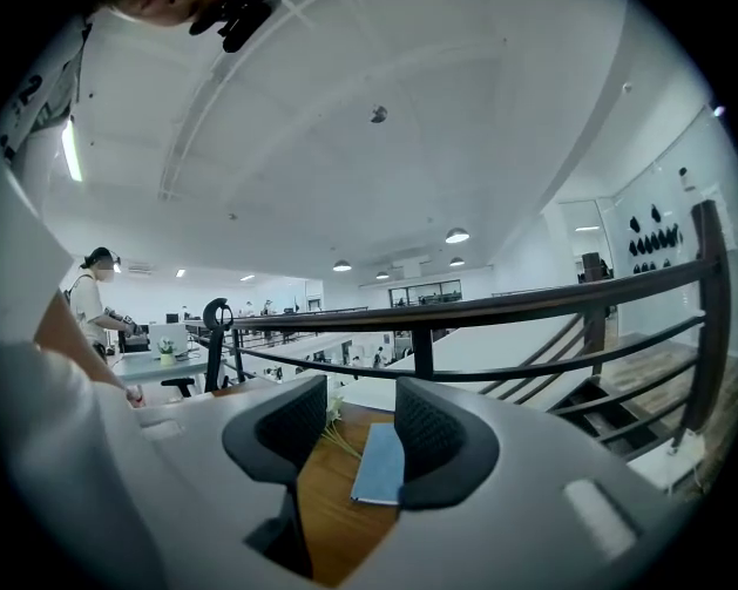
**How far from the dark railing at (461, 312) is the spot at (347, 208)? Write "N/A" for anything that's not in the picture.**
3.75 m

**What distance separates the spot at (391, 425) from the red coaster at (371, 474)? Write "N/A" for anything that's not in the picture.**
N/A

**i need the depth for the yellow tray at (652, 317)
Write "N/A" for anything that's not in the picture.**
N/A

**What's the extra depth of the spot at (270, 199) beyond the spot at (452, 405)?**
2.89 m

